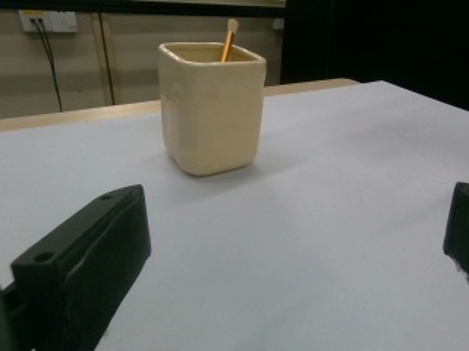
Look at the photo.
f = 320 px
- How far does the cup near [211, 106] extend at its longest in cm?
= 13.5
- How wide does the hand have to open to take the cup near [211, 106] in cm?
= 9.3
- Please tell me the depth of the cup near [211, 106] as seen from the camera. I need it in cm.
= 26.9
